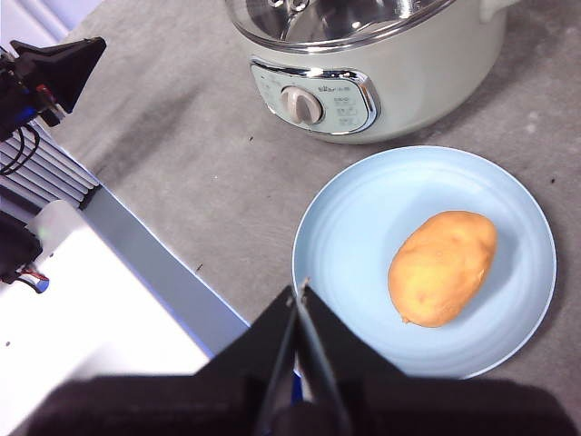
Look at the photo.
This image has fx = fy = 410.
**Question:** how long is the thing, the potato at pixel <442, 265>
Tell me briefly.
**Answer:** About 9.3 cm, I think.

